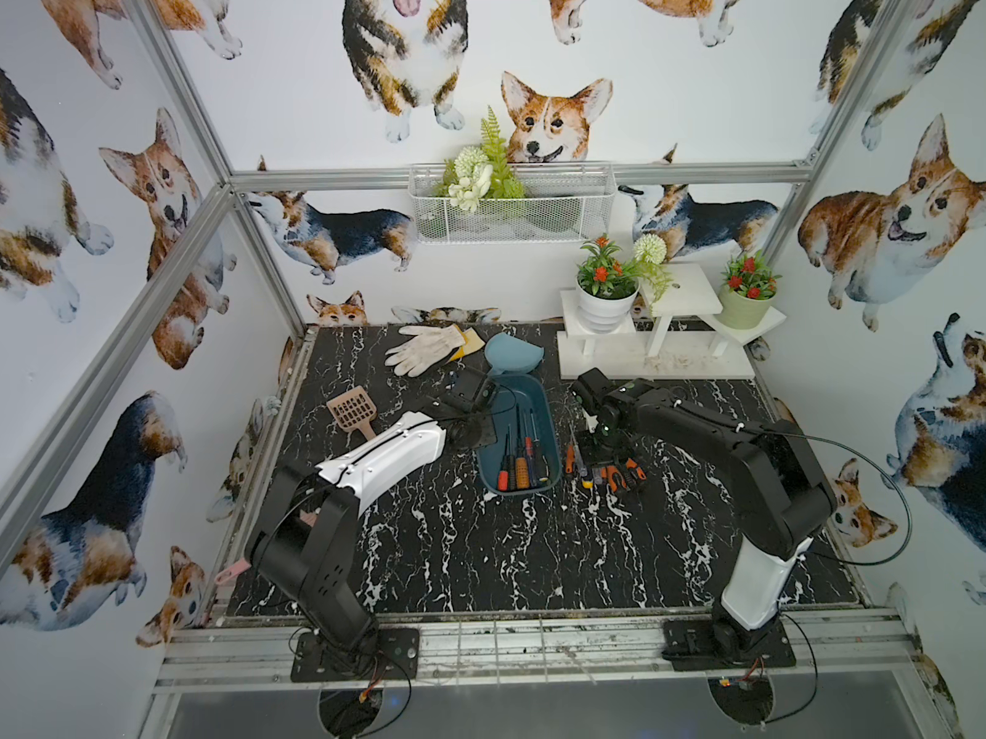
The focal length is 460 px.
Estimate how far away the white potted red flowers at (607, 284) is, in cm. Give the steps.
Opposite edges: (607, 236), (607, 333)
True size ≈ 20.3 cm
Apparent size = 333 - 236 = 97 px
Distance = focal length · true size / apparent size = 460 · 20.3 / 97 = 96.3 cm
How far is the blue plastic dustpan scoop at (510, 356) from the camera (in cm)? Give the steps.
Opposite edges: (484, 346), (536, 367)
True size ≈ 14.4 cm
Apparent size = √((536 - 484)² + (367 - 346)²) = 56 px
Distance = focal length · true size / apparent size = 460 · 14.4 / 56 = 118.3 cm
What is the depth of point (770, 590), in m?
0.582
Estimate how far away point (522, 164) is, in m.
0.947
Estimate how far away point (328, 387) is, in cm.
112.1
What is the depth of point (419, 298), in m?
1.232
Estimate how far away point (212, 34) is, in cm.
76.2
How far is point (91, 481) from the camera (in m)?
0.615
